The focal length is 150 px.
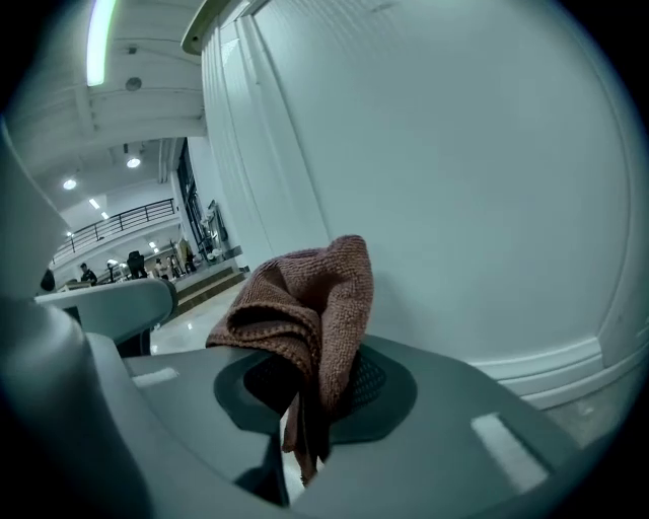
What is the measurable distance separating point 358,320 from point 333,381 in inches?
1.45

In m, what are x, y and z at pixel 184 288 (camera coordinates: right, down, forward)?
(-1.749, 0.421, 1.501)

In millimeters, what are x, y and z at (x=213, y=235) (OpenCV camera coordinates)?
(-2289, -396, 2765)

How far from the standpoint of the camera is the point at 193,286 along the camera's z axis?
1.577m

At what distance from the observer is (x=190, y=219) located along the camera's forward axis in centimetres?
405.2

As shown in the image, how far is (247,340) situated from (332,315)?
0.043 m

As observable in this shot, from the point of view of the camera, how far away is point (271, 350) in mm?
63

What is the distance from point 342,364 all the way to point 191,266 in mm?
6404

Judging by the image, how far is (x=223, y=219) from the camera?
2.569 metres

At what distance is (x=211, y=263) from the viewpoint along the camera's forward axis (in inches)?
102.61

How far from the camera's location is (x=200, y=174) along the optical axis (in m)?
2.521

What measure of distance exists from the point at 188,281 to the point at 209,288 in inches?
21.89

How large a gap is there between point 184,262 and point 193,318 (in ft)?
16.750

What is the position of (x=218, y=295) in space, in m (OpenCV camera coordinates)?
(-1.221, 0.472, 1.541)

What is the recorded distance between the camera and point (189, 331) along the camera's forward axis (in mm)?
832

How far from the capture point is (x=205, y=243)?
3028mm

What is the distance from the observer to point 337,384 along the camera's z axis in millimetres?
65
